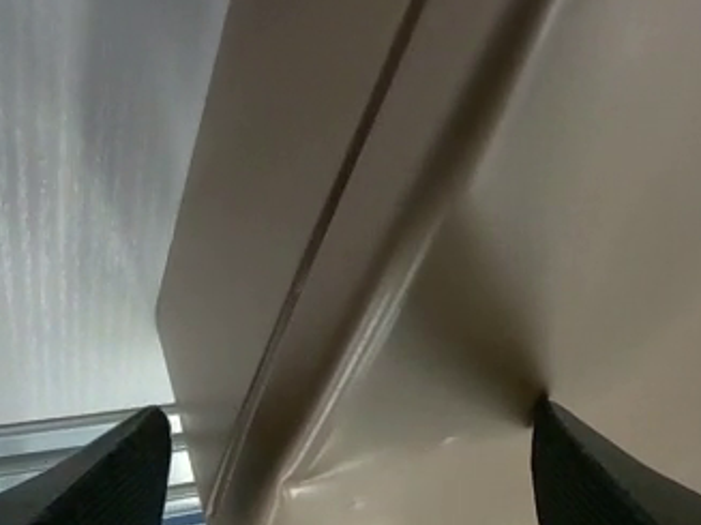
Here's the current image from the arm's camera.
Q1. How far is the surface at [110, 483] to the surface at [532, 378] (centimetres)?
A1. 6.6 cm.

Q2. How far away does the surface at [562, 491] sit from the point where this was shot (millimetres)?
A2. 121 mm.

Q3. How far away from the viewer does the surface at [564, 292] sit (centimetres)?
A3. 12.0 cm.

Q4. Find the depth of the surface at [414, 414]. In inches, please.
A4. 5.0 in.

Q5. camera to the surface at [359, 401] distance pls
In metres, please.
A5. 0.118 m.

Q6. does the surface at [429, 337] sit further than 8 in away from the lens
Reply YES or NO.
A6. NO.

